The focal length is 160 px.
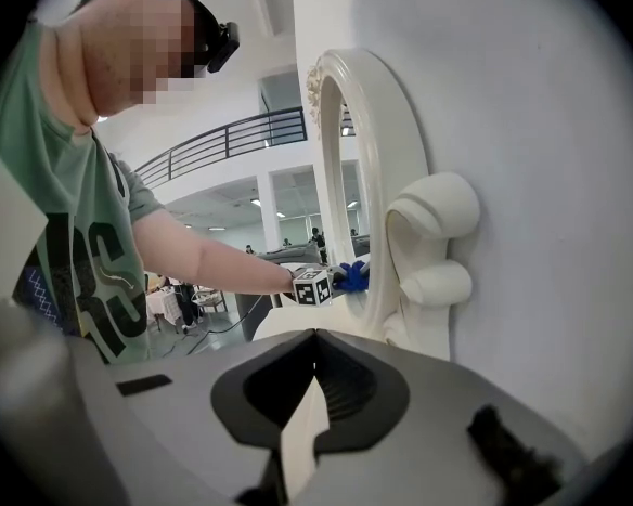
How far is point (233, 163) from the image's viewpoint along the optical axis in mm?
2392

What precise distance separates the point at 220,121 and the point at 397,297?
12.735ft

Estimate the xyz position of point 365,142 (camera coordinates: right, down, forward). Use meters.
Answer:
(0.047, -0.104, 0.134)

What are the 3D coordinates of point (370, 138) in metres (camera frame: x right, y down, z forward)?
(0.049, -0.103, 0.126)

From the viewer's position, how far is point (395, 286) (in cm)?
15.2

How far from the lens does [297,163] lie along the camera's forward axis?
2.349 m

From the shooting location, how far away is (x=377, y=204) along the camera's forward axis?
0.141 meters

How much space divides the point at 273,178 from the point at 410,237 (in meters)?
2.917

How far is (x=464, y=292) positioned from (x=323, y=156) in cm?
54.6

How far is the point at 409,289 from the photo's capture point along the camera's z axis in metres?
0.119

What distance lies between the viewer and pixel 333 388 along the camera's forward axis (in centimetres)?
8.3

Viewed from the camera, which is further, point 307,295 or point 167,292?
point 167,292

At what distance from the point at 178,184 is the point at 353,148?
334.1 cm

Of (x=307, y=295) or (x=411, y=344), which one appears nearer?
(x=411, y=344)

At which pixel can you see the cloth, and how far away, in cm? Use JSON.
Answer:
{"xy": [354, 276], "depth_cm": 46.7}

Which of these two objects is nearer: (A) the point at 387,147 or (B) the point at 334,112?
(A) the point at 387,147

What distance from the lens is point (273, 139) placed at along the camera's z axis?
2442 mm

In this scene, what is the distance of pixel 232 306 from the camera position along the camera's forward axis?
315.6cm
